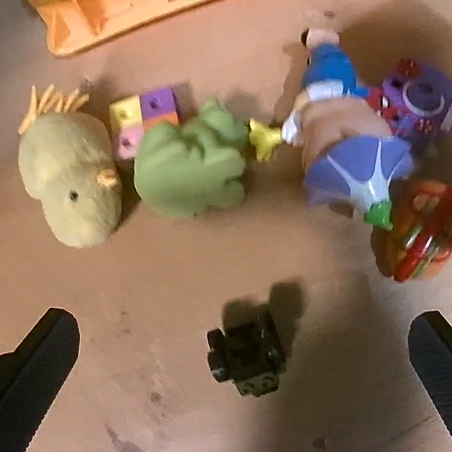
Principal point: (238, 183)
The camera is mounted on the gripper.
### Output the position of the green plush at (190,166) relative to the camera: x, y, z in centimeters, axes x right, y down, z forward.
[-1.8, -1.0, 16.4]

